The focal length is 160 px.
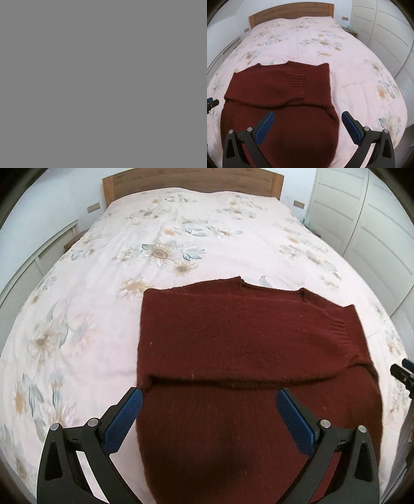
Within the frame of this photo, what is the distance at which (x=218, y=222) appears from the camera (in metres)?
0.578

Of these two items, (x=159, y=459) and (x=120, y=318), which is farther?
(x=120, y=318)

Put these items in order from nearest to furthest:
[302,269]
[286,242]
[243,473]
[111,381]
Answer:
[243,473]
[111,381]
[302,269]
[286,242]

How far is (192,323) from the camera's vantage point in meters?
0.255

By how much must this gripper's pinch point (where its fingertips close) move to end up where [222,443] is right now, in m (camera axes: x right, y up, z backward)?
(0.017, -0.091, -0.041)

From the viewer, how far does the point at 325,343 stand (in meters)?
0.253

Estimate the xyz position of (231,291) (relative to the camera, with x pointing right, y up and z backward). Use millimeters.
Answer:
(45, 100, -301)

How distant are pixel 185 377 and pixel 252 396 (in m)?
0.097

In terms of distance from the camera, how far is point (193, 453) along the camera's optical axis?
0.162 meters

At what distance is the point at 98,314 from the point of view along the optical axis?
266 mm

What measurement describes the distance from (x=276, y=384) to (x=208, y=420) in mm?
111

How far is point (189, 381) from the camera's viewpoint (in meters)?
0.210

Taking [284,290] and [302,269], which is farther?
[302,269]

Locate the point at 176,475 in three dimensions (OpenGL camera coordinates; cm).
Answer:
(-4.0, -16.5, -14.4)

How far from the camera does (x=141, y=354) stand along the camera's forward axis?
0.221 metres

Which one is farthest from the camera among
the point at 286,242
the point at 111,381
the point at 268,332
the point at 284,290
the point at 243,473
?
the point at 286,242

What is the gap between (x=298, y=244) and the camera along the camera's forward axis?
0.545 metres

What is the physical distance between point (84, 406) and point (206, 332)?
9.34 inches

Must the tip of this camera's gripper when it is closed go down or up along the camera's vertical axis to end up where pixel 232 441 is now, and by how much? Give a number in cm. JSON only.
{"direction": "down", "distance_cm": 9.0}

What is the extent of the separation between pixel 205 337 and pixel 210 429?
0.440ft

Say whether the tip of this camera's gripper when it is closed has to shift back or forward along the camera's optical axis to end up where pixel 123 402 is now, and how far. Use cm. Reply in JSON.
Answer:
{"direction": "back", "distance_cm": 4.5}

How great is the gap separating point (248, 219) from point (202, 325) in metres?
0.796

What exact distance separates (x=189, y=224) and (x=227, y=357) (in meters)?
0.641

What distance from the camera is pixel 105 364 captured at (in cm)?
21.9

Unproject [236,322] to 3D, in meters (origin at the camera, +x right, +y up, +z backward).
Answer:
(0.047, 0.035, -0.264)

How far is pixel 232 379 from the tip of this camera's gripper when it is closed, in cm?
9.1
